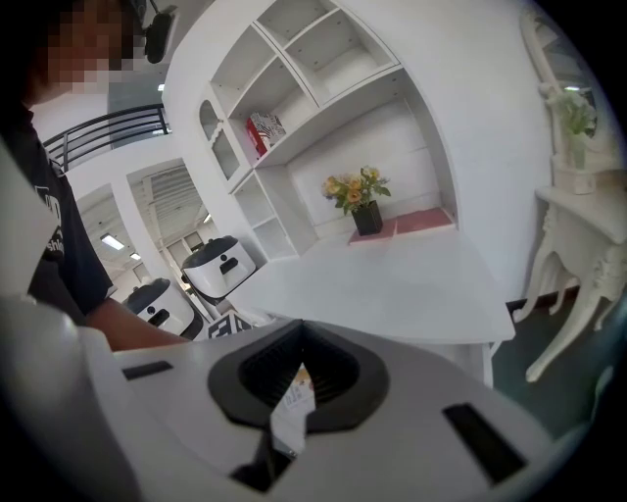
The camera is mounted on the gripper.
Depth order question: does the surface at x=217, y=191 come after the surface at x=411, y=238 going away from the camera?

Yes.

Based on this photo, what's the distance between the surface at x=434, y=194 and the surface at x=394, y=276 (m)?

0.471 m.

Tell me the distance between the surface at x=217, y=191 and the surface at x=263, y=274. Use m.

1.112 m.

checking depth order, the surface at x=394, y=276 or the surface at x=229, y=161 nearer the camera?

The surface at x=394, y=276.

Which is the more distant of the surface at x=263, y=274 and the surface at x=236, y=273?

The surface at x=236, y=273.

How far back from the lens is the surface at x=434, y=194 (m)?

0.502 m.

